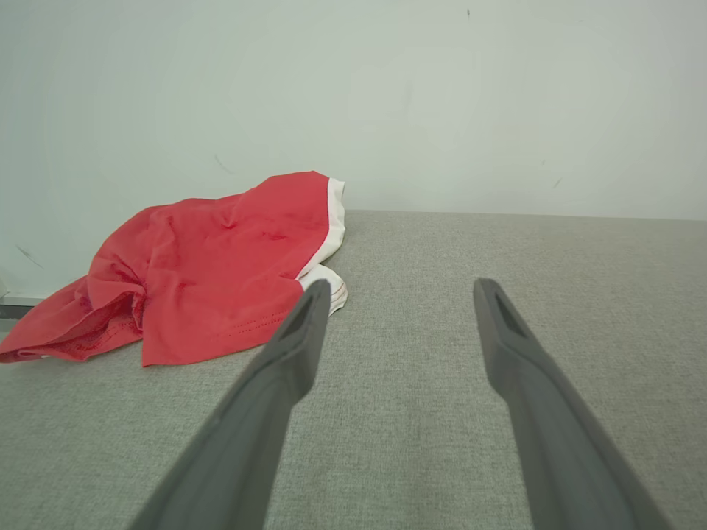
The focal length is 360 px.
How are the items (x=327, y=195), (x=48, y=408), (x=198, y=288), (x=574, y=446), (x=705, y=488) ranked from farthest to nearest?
1. (x=327, y=195)
2. (x=198, y=288)
3. (x=48, y=408)
4. (x=705, y=488)
5. (x=574, y=446)

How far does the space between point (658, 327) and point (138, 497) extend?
349mm

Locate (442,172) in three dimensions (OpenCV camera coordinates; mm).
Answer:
(152, -156, 597)

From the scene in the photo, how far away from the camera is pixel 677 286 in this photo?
0.278 metres

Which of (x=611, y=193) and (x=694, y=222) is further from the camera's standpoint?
(x=611, y=193)

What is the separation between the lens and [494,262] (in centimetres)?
32.6

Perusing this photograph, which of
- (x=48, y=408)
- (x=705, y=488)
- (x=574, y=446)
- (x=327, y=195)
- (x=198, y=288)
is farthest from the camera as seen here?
(x=327, y=195)

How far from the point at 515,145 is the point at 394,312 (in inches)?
17.19

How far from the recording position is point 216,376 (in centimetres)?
24.2

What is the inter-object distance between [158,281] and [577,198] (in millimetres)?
629

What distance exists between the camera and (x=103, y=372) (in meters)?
0.259

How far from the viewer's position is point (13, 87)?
2.046 feet

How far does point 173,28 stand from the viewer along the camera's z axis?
0.556 meters

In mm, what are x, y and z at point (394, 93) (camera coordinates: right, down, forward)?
(64, -264, 553)

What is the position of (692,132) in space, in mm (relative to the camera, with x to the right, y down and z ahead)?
(551, -219, 511)

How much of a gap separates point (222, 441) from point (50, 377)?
27.5 cm

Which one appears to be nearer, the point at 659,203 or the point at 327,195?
the point at 327,195

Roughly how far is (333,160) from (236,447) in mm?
587

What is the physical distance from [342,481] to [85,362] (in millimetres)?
209

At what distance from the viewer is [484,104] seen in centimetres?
54.1

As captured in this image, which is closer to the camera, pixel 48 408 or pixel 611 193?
pixel 48 408

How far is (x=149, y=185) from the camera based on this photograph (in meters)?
0.675

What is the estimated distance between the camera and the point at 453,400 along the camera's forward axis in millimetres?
208
